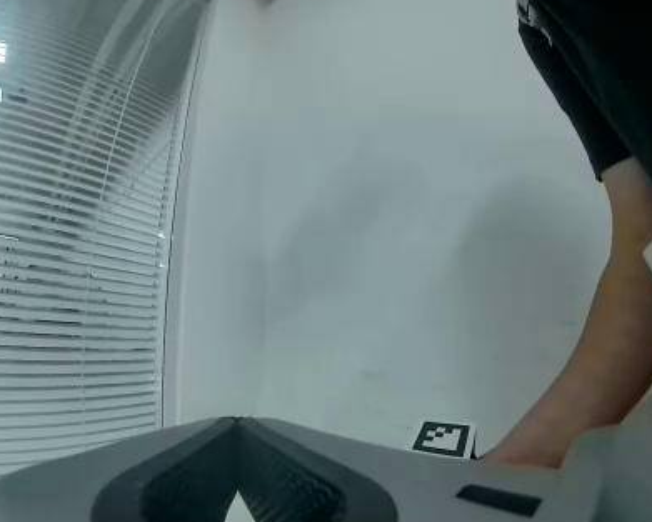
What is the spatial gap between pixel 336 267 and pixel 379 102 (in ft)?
1.478

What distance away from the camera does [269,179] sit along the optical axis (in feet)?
2.565

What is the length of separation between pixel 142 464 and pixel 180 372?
50.1 cm

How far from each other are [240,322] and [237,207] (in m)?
0.329

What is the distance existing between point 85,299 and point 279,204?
1.863 ft

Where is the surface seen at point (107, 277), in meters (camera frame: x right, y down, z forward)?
(-0.397, 0.021, 0.349)

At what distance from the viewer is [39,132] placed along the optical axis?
25.1 centimetres

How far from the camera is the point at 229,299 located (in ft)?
1.985

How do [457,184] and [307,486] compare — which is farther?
[457,184]

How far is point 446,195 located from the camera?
534 mm

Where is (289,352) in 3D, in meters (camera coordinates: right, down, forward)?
(-0.088, 0.240, 0.629)

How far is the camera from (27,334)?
203 millimetres

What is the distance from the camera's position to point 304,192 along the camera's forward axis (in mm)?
708

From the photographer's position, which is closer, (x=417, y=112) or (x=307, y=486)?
(x=307, y=486)

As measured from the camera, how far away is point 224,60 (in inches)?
30.04

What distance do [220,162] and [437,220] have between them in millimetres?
567

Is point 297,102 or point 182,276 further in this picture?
point 297,102

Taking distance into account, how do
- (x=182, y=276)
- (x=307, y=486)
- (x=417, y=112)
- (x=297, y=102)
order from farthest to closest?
(x=297, y=102), (x=417, y=112), (x=182, y=276), (x=307, y=486)

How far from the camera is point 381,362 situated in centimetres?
52.4

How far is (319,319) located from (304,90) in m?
0.732

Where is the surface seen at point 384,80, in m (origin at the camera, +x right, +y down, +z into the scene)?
(0.183, -0.485, 0.648)

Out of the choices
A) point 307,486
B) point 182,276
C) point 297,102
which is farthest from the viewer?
point 297,102

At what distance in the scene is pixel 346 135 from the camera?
0.675 metres
